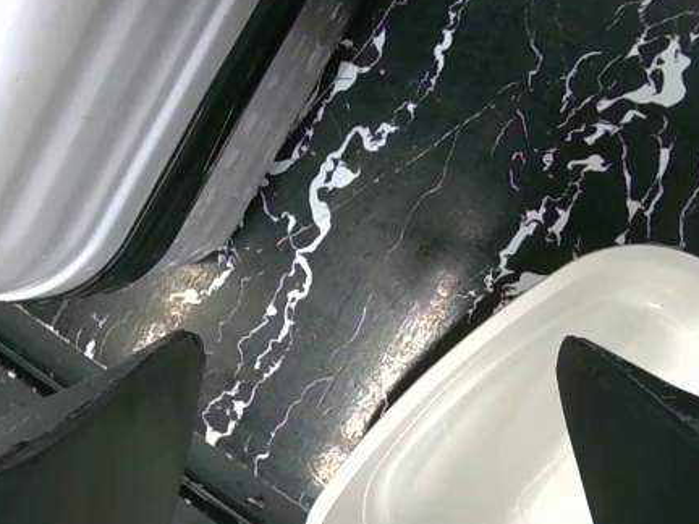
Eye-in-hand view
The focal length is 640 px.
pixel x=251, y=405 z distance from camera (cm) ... 42.5
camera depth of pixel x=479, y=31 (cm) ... 37.7
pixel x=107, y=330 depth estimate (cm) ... 44.5
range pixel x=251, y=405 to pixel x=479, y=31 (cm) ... 27.8
